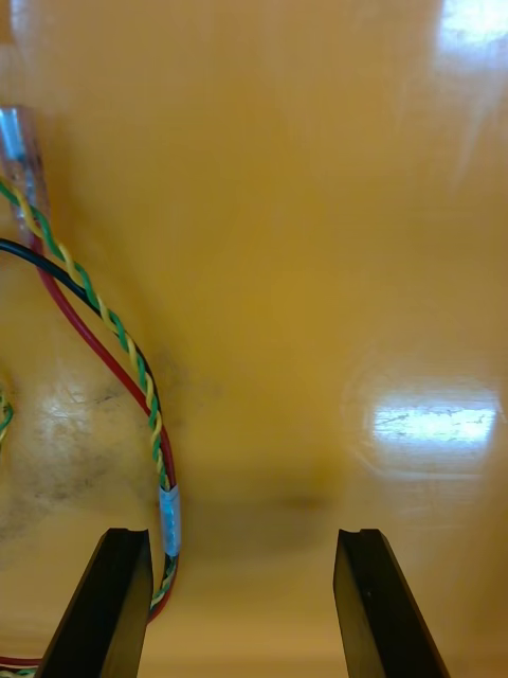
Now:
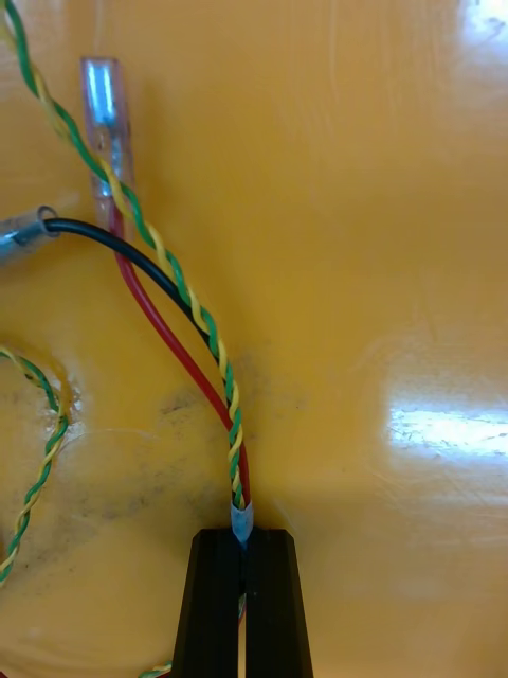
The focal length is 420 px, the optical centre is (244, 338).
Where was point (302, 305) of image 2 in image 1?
[207, 306]
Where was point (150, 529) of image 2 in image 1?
[96, 507]
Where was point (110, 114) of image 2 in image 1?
[20, 150]
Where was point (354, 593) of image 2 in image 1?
[288, 565]
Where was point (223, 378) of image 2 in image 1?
[137, 372]
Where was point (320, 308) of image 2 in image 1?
[223, 309]
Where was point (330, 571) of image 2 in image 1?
[264, 544]
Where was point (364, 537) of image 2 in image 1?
[291, 513]
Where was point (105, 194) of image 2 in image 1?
[22, 216]
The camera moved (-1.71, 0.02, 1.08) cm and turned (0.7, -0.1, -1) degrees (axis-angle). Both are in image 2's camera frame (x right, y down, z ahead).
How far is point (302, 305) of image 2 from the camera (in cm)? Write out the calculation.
Match in image 1: (207, 306)
Lens distortion: small
Corrected for the turn = (207, 306) rotated by (-0.7, 0.1, 1) degrees = (208, 311)
Parallax in x = 208 - 302 = -94 px
Pixels from centre = 208 - 244 = -36 px
Depth = (focal length · move right - pixels from centre · move ahead) / parallax = (420 · (-1.71) - (-36) · 1.08) / (-94) = (-718.2 - (-38.88)) / (-94) = -679.32 / (-94) = 7.2 cm
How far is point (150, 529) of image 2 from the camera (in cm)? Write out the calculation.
Match in image 1: (96, 507)
Lens distortion: small
Corrected for the turn = (96, 507) rotated by (-0.7, 0.1, 1) degrees = (93, 510)
Parallax in x = 93 - 150 = -57 px
Pixels from centre = 93 - 244 = -151 px
Depth = (focal length · move right - pixels from centre · move ahead) / parallax = (420 · (-1.71) - (-151) · 1.08) / (-57) = (-718.2 - (-163.08)) / (-57) = -555.12 / (-57) = 9.7 cm
